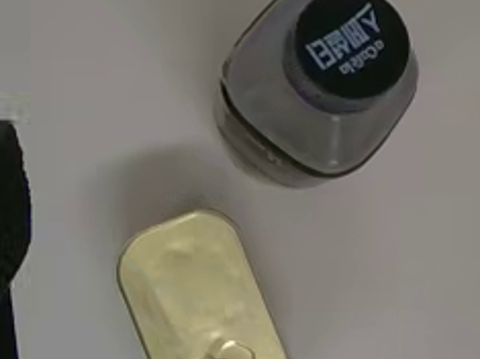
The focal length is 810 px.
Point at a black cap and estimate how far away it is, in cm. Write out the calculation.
Pixel: (350, 35)
Opposite edges: (295, 43), (409, 43)
Apparent size = 409 - 295 = 114 px
True size ≈ 3.7 cm
Distance = focal length × true size / apparent size = 810 × 3.7 / 114 = 26.3 cm
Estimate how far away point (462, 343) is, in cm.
41.3
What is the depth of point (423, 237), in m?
0.42
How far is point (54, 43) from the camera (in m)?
0.40
